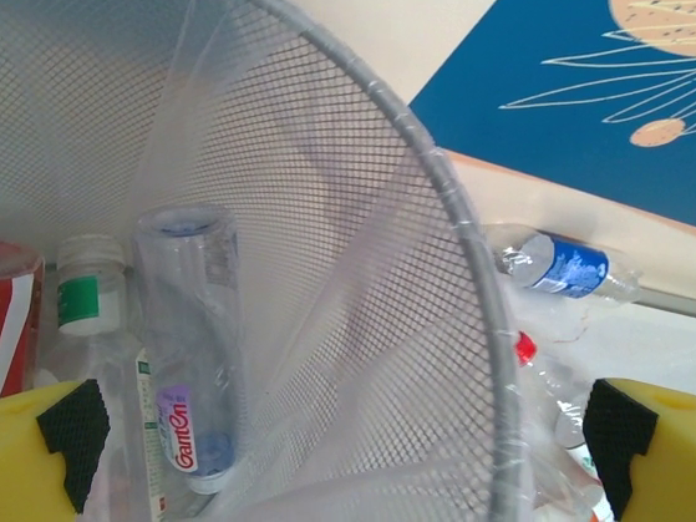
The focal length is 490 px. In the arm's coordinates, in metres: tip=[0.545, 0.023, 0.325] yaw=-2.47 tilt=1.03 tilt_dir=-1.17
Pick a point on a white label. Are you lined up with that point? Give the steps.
White label: at (152, 441)
Spot straight below the gripper: (179, 468)
Error right in the image ≈ -0.016 m
Error up in the image ≈ 0.013 m
Image right, in the arm's axes = (cos(yaw), sin(yaw)) = (cos(-2.47), sin(-2.47)) = (-0.783, -0.622)
Image up, in the arm's axes = (-sin(yaw), cos(yaw)) = (0.622, -0.783)
Move = error right · image right + error up · image up = -0.016 · (-0.783, -0.622) + 0.013 · (0.622, -0.783) = (0.021, 0.000) m
Target = tip + move = (0.545, 0.023) + (0.021, 0.000) = (0.566, 0.023) m
Distance to move = √(0.021² + 0.000²) = 0.021 m
Lined up (within 0.02 m)? 0.021 ≥ 0.02, so no
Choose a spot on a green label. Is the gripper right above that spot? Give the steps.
Green label: at (77, 303)
Spot straight below the gripper: (179, 468)
Error right in the image ≈ -0.074 m
Error up in the image ≈ 0.089 m
Image right, in the arm's axes = (cos(yaw), sin(yaw)) = (cos(-2.47), sin(-2.47)) = (-0.783, -0.622)
Image up, in the arm's axes = (-sin(yaw), cos(yaw)) = (0.622, -0.783)
Move = error right · image right + error up · image up = -0.074 · (-0.783, -0.622) + 0.089 · (0.622, -0.783) = (0.113, -0.024) m
Target = tip + move = (0.545, 0.023) + (0.113, -0.024) = (0.658, -0.001) m
Distance to move = √(0.113² + (-0.024)²) = 0.116 m
Lined up (within 0.02 m)? 0.116 ≥ 0.02, so no
